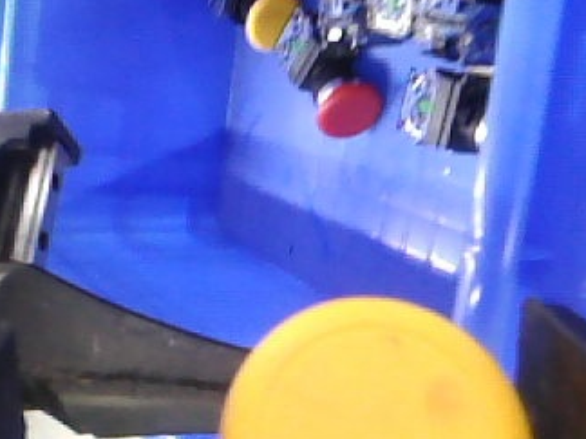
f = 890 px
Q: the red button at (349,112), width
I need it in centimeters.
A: ~3.4 centimetres
